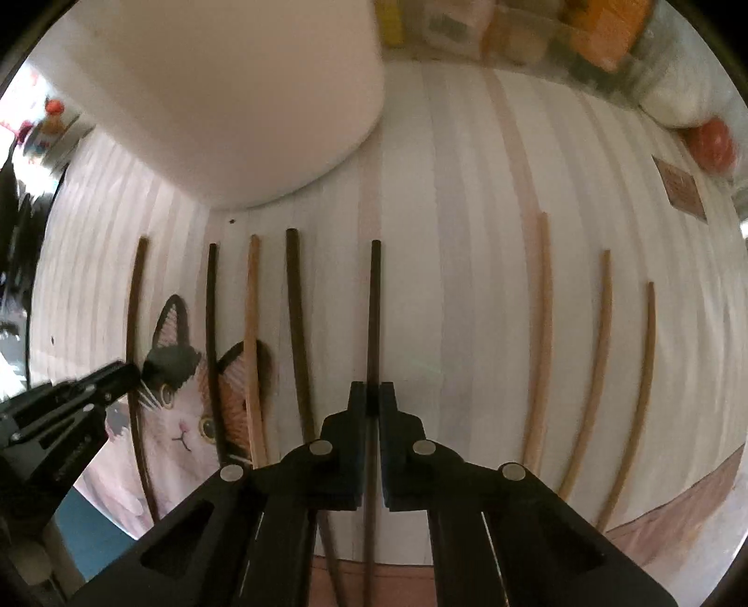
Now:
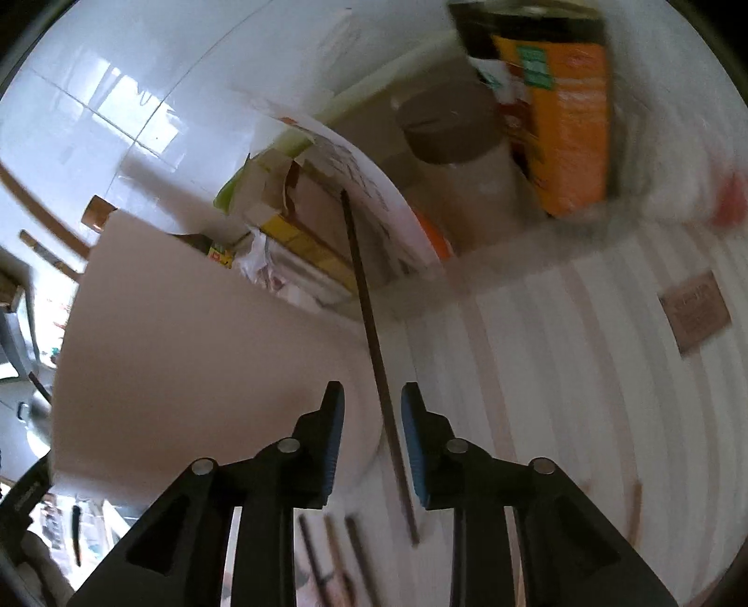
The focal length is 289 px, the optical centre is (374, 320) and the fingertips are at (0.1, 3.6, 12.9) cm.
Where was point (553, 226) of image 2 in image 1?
[570, 64]
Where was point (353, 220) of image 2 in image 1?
out of view
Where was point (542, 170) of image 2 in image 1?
[584, 19]
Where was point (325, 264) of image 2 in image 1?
out of view
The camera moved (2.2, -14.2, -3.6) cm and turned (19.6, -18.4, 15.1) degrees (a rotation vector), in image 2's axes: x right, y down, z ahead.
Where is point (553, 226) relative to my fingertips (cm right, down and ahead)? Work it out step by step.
Match in image 1: (570, 64)
Lens distortion: too large to triangulate
Estimated depth ~ 18.3 cm
Right of the camera ~ 13.9 cm
Down from the camera ~ -7.3 cm
Offset = (right, down, depth) - fingertips = (13.9, -7.3, 18.3) - (0.1, 3.6, 12.9) = (13.8, -10.9, 5.4) cm
Is that point where the fingertips would close? no
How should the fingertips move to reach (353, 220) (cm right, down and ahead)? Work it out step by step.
Match in image 1: out of view, so can't triangulate
Estimated depth ~ 18.8 cm
Right of the camera ~ -1.4 cm
Down from the camera ~ -6.9 cm
Offset = (right, down, depth) - fingertips = (-1.4, -6.9, 18.8) - (0.1, 3.6, 12.9) = (-1.5, -10.5, 5.9) cm
Is that point where the fingertips would close? no
